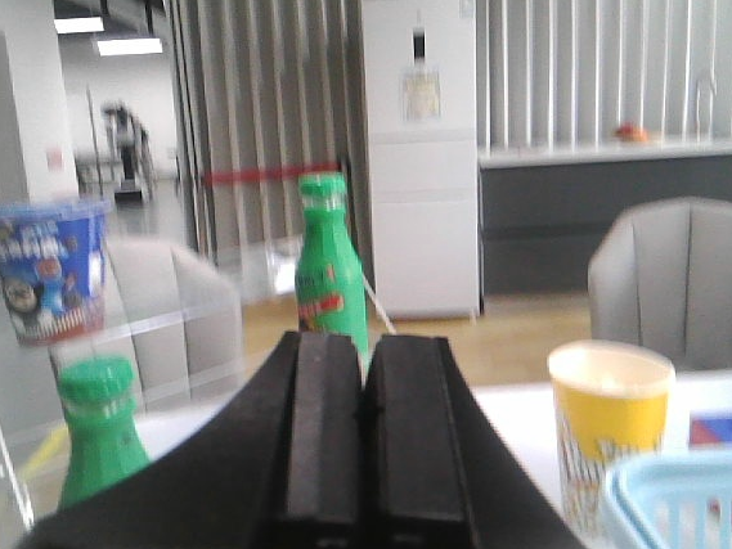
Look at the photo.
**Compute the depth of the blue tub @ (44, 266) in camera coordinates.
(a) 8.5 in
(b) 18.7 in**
b

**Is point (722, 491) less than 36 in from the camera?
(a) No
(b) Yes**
b

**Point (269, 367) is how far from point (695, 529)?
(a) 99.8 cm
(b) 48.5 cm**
b

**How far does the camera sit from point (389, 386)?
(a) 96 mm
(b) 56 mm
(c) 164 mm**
a

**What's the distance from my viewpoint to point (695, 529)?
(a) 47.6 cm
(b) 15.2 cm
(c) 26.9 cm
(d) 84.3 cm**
a

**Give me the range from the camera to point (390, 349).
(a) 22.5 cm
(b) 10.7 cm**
b

